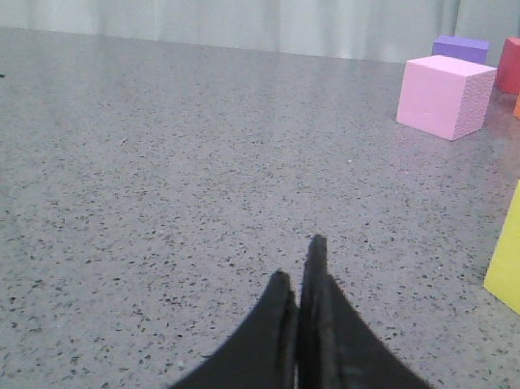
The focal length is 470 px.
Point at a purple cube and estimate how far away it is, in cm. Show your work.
Location: (468, 49)
Edge pixels: (434, 43), (487, 53)
Apparent span = √((487 − 434)² + (53 − 43)²) = 54 px
True span ≈ 5.9 cm
Depth = focal length × true span / apparent span = 470 × 5.9 / 54 = 51.4 cm
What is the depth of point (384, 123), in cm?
46.7
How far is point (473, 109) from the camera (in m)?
0.44
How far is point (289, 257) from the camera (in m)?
0.25
